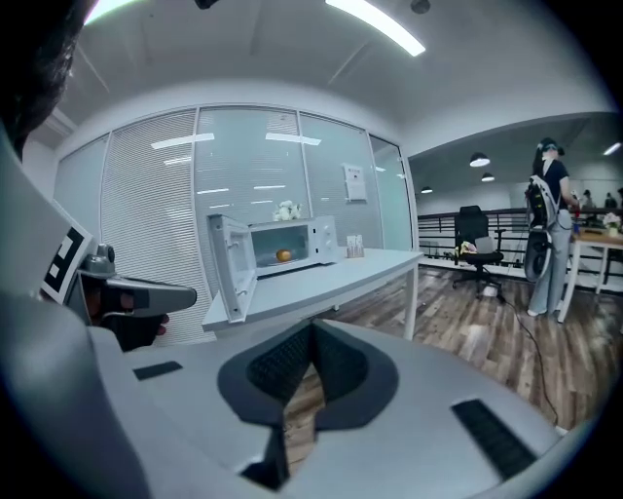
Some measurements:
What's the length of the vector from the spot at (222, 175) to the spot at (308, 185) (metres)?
0.834 m.
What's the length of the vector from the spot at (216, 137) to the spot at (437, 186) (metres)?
4.449 m.
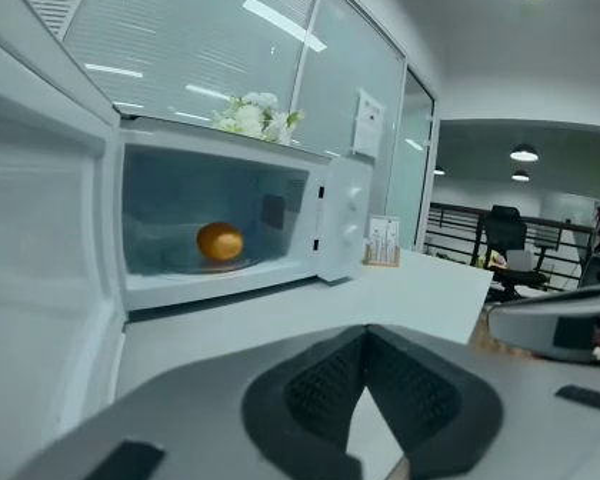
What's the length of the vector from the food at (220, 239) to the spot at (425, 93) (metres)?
2.737 m.
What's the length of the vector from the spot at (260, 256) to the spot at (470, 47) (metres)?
3.472 m.
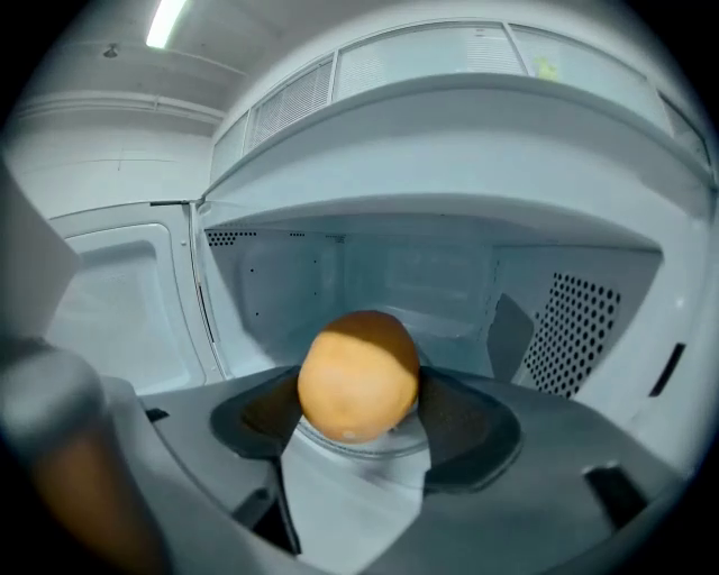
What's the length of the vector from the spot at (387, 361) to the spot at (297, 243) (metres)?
0.242 m.
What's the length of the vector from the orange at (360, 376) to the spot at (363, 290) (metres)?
0.309 m.
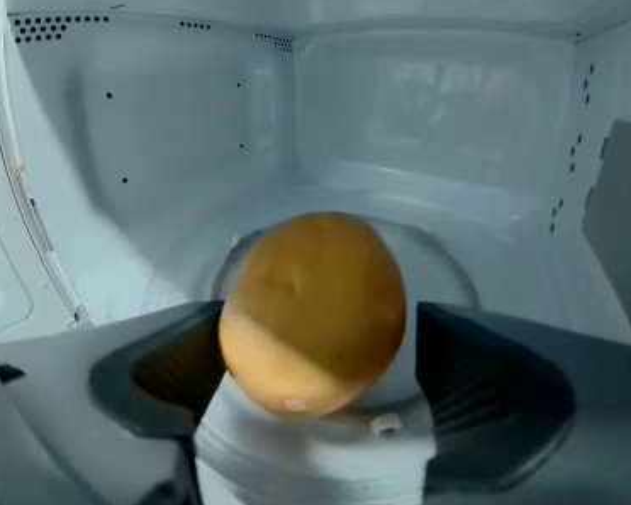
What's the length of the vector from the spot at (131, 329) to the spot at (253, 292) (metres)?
0.038 m.
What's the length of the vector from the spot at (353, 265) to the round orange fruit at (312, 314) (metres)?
0.021 m.
